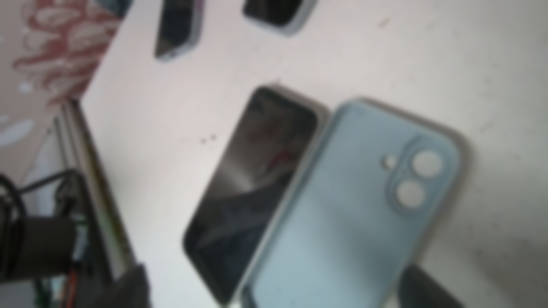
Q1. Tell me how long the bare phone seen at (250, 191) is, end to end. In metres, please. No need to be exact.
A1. 0.15 m

